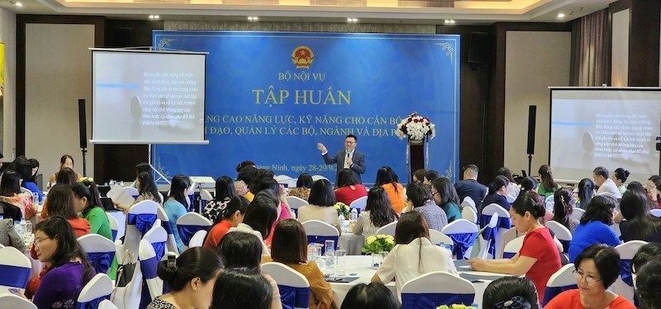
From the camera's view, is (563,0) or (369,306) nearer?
(369,306)

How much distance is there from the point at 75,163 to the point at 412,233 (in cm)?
1092

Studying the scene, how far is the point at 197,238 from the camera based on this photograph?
19.3ft

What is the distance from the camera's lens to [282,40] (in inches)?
556

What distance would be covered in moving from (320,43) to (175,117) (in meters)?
2.75

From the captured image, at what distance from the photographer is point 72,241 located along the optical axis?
426cm

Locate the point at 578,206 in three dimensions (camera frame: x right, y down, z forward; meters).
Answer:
(2.75, 0.58, 9.43)

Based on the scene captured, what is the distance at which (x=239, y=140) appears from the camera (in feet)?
46.0

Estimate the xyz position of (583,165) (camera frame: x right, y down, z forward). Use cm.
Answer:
(378, 17, 1270)

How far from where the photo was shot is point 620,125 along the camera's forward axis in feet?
40.0

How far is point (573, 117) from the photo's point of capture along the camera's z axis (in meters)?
12.9

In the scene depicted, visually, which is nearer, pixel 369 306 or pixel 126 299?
pixel 369 306

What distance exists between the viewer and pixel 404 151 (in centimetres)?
1429

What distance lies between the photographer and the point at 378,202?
278 inches

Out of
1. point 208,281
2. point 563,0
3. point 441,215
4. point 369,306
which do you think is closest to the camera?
point 369,306

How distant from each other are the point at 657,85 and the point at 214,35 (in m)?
6.82

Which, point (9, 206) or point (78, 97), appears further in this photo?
point (78, 97)

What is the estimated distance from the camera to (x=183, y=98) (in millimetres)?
13211

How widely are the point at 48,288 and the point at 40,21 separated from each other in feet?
36.5

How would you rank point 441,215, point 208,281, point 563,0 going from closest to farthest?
1. point 208,281
2. point 441,215
3. point 563,0

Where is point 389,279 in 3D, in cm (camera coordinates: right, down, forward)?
(34, 72, 493)

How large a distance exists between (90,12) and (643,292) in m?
12.4

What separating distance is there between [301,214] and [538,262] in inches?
109
